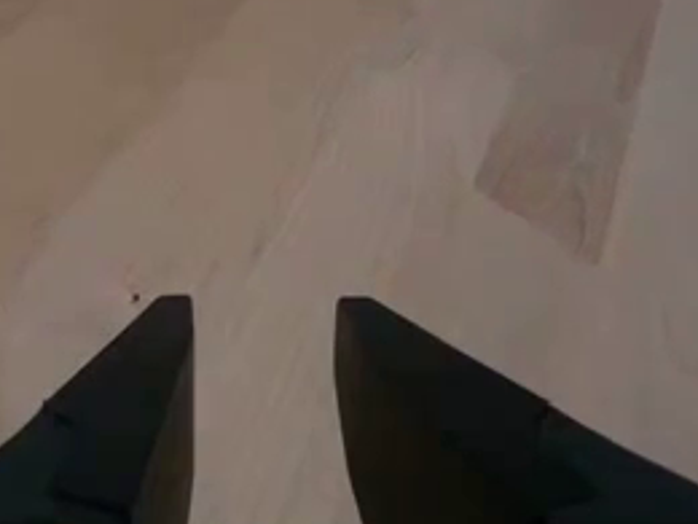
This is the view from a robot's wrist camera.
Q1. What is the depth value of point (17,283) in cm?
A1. 18.3

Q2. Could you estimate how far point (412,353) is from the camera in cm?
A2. 9.3

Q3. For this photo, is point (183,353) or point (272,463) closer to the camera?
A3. point (183,353)

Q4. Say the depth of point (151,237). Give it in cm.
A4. 20.3

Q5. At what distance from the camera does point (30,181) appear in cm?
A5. 19.6

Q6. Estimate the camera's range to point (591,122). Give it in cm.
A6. 30.0

